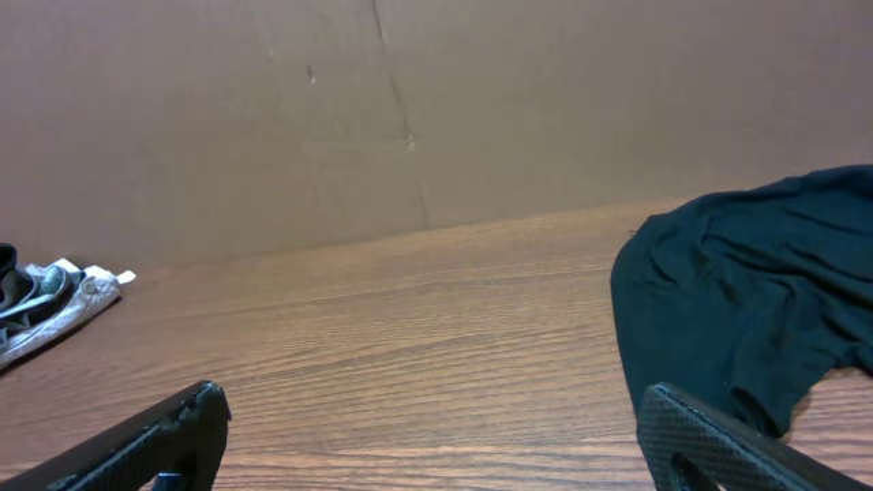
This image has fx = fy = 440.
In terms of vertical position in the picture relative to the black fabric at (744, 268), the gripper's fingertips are further down.
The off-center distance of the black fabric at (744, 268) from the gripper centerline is 28 centimetres to the right.
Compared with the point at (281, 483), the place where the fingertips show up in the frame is higher.
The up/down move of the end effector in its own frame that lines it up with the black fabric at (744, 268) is 12 centimetres down.
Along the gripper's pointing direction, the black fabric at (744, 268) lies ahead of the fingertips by 29 centimetres.
